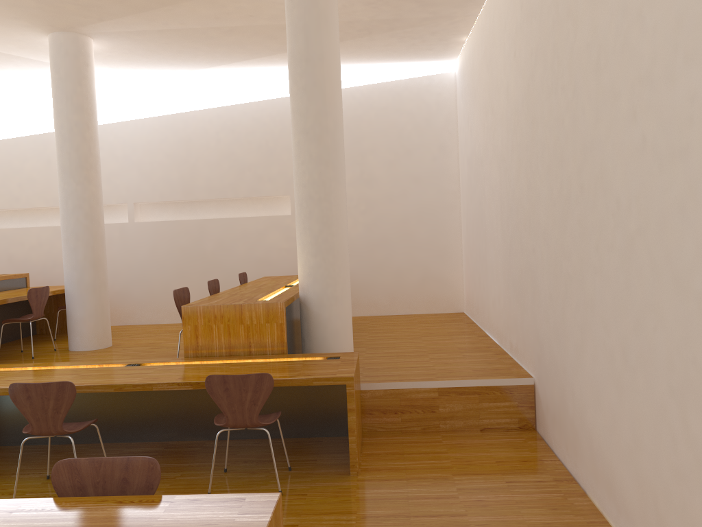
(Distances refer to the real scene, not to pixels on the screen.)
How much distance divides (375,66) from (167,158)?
2.99 metres

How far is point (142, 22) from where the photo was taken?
233 inches

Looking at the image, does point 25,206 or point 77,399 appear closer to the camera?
point 77,399

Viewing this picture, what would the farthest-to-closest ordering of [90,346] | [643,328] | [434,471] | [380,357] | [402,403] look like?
[90,346], [380,357], [402,403], [434,471], [643,328]

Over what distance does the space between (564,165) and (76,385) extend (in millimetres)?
3170

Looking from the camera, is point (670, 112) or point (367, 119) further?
point (367, 119)

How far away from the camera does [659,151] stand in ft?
7.43

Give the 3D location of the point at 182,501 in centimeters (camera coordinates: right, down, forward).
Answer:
(-54, 77, 196)

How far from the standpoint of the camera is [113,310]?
8.22 meters

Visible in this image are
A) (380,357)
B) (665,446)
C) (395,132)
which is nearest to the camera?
(665,446)

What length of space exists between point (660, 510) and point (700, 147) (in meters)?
1.41

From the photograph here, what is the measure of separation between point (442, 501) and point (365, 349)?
98.6 inches

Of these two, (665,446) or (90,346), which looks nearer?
(665,446)

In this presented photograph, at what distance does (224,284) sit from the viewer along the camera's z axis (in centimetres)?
813

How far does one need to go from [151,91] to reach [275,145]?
186cm

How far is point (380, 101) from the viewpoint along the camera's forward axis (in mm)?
7910

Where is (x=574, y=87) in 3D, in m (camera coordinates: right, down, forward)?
(1.18, -0.93, 3.20)

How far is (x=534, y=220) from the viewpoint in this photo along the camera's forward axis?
4.16 m

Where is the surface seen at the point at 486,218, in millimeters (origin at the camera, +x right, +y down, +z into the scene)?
(1347, -447, 6047)

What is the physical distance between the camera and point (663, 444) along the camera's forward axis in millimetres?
2335

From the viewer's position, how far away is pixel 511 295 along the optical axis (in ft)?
16.5

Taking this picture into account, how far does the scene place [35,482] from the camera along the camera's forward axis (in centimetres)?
377

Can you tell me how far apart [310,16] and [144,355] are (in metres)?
3.49
